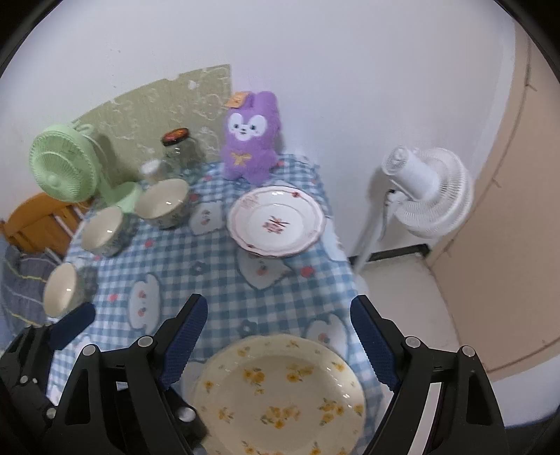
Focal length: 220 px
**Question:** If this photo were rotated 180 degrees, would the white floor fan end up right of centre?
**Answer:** no

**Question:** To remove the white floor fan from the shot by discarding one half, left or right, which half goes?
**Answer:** right

